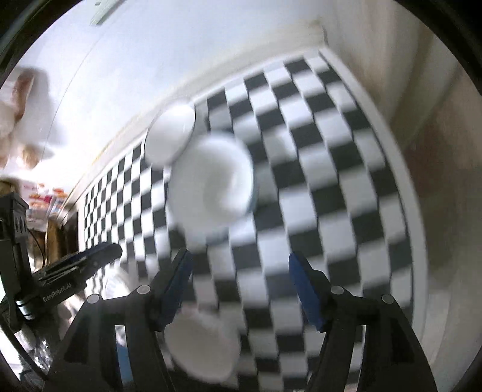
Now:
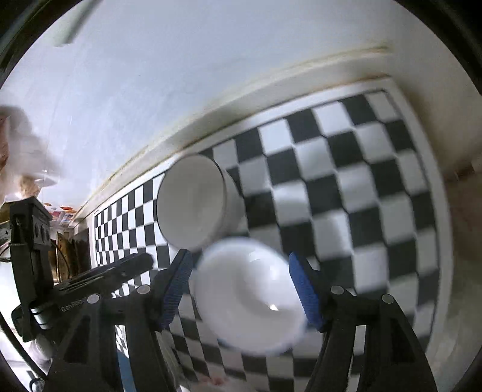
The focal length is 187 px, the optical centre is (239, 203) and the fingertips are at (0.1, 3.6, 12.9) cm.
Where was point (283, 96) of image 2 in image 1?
[242, 64]
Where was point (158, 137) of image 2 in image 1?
[146, 107]
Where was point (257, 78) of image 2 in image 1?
[223, 53]
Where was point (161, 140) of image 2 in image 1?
[150, 107]
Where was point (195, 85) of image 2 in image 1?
[179, 60]
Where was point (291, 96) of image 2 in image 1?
[248, 63]
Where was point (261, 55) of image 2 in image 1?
[225, 36]
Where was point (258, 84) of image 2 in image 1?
[224, 58]
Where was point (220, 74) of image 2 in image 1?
[196, 51]
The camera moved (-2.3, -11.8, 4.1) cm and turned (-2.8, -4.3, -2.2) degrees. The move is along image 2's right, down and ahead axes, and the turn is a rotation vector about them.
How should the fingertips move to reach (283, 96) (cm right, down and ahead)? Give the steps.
Same point in image 1: (242, 64)
Lens distortion: too large to triangulate
Depth ≈ 21.0 cm
Right of the camera ≈ 5.7 cm
Down from the camera ≈ -14.0 cm
From the fingertips = (right, down, depth) − fingertips = (5.7, -14.0, 21.0) − (0.1, 3.6, 12.9) = (5.6, -17.6, 8.1) cm
Would the fingertips close on that exact spot? no
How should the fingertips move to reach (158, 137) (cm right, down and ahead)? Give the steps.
Same point in image 1: (146, 107)
Lens distortion: too large to triangulate
Depth ≈ 27.8 cm
Right of the camera ≈ -13.6 cm
Down from the camera ≈ -11.0 cm
From the fingertips = (right, down, depth) − fingertips = (-13.6, -11.0, 27.8) − (0.1, 3.6, 12.9) = (-13.7, -14.6, 14.9) cm
Would the fingertips close on that exact spot? no
